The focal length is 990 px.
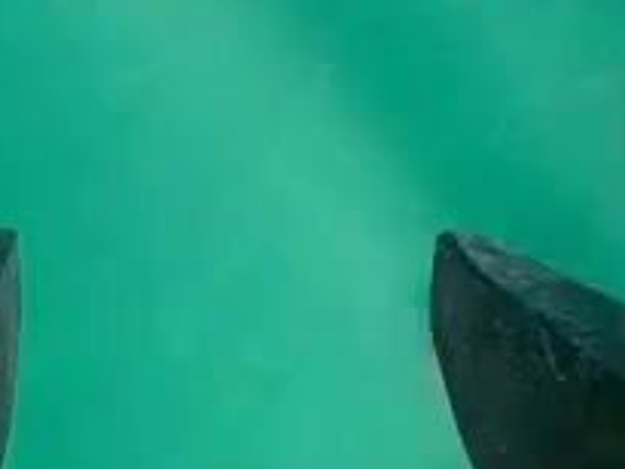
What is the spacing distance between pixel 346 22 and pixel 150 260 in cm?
8.6

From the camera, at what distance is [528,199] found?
296 mm

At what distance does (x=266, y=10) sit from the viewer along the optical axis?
0.813 ft

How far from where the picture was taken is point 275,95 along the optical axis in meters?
0.26

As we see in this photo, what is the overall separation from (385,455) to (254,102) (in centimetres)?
13.7

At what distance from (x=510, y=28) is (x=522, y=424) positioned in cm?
18.8

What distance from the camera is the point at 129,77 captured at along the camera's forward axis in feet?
0.82

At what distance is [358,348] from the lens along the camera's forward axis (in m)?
0.31

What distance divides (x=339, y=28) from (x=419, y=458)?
0.15 m

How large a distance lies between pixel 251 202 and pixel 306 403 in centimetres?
7.6

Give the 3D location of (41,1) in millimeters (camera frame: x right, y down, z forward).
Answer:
(-67, -57, 234)

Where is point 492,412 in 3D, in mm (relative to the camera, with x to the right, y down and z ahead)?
(17, 17, 100)

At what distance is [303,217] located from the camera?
0.28 metres

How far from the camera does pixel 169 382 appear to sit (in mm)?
306

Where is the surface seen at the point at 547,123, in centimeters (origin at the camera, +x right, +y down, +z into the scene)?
(6.3, -3.1, 28.3)

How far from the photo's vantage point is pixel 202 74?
0.832ft

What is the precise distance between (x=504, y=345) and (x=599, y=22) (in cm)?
19.5

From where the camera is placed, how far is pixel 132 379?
0.992 ft
